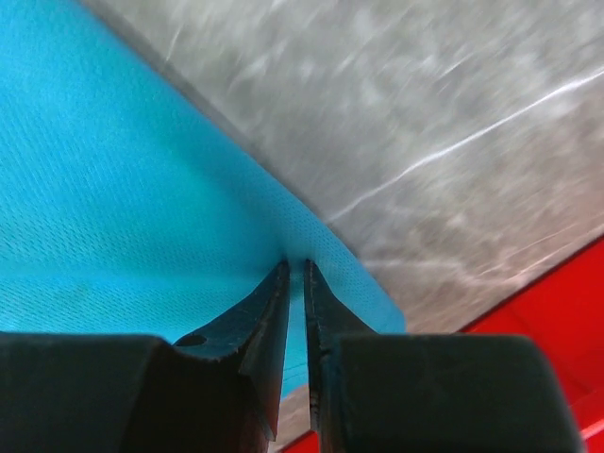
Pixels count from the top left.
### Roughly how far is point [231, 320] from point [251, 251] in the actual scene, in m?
0.055 m

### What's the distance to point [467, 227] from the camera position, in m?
0.175 m

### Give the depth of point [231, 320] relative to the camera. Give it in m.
0.088 m

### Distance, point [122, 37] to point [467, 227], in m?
0.155 m

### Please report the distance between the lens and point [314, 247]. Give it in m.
0.148 m

